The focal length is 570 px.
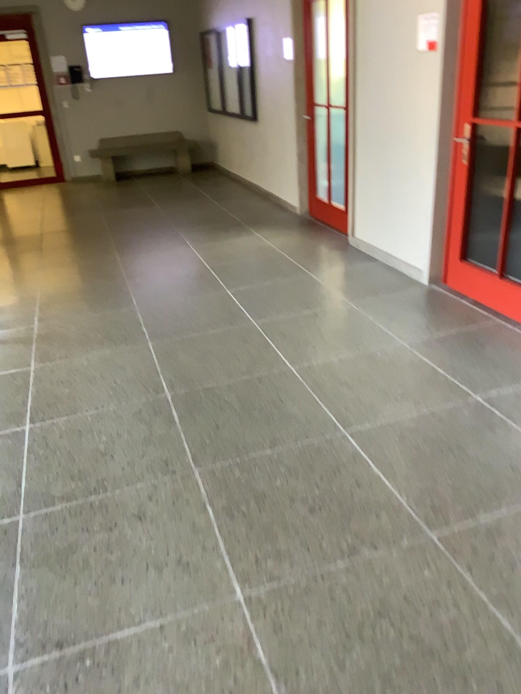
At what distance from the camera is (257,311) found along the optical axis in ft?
12.7

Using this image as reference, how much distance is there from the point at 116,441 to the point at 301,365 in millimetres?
1069

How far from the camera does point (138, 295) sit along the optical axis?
171 inches

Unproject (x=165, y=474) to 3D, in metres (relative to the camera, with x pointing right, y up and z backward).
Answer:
(-0.39, -0.56, -2.39)

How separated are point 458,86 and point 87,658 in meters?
3.57

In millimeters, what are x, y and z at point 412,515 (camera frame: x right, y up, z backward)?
(551, -633, -2066)

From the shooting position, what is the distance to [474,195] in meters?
3.92

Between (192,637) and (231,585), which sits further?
(231,585)

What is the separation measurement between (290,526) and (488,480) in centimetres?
79

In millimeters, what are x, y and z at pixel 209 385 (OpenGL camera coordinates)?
(-267, -241, -3037)

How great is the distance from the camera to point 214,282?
4.48 meters

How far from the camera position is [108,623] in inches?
68.6

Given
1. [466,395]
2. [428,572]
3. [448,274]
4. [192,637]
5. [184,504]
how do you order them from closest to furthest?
[192,637], [428,572], [184,504], [466,395], [448,274]

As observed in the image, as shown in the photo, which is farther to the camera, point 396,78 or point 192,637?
point 396,78

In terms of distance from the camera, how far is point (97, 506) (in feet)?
7.31

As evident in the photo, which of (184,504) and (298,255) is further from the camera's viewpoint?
(298,255)

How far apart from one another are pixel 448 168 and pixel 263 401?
2.09m

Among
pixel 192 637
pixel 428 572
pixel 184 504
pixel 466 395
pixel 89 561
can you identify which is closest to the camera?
pixel 192 637

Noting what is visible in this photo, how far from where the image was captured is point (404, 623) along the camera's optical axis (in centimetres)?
167

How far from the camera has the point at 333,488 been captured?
223 centimetres

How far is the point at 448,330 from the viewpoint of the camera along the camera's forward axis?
3410mm

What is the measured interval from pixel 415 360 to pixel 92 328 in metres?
2.11

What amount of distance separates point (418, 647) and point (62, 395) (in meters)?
2.16
